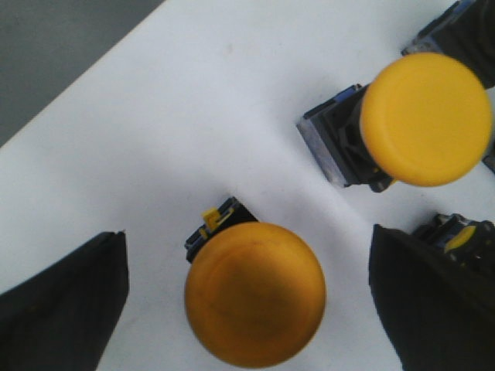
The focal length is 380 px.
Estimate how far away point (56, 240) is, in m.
0.166
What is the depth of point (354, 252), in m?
0.182
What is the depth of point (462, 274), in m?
0.082
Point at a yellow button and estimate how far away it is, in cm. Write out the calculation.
Pixel: (427, 111)
Opposite edges: (389, 65), (462, 174)
Size in pixels = sqrt((462 - 389)^2 + (174 - 65)^2) = 131 px
True size: about 3.7 cm
Depth = focal length * true size / size in pixels = 380 * 3.7 / 131 = 10.7 cm
